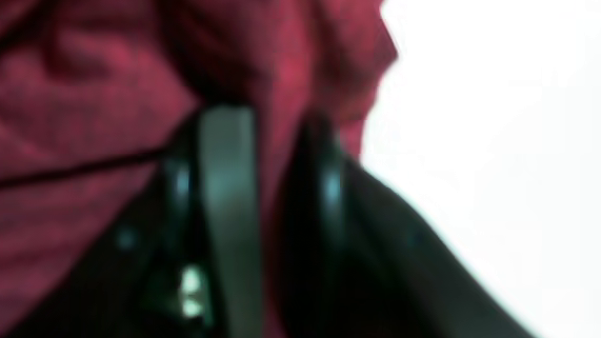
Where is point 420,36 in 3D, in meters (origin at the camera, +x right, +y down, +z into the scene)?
(0.026, -0.028, 0.128)

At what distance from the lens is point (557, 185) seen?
133 mm

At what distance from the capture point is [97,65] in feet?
0.382

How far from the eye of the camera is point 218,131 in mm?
98

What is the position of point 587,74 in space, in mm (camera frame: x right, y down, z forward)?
(63, -21, 132)

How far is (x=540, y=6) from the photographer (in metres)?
0.130

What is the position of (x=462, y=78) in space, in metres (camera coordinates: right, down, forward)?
(0.035, -0.020, 0.129)

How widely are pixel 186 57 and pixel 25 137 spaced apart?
3.7 centimetres

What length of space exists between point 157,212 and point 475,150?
0.246 feet

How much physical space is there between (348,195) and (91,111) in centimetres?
5.8

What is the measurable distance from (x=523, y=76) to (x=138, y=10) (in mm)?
84

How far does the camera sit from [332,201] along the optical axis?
9.0 centimetres

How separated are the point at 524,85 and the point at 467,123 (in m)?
0.015

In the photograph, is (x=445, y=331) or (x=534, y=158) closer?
(x=445, y=331)

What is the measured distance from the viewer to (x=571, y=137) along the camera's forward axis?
0.132m

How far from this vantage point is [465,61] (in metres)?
0.129

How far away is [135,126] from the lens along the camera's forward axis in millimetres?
116

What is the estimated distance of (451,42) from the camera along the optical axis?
0.129 meters
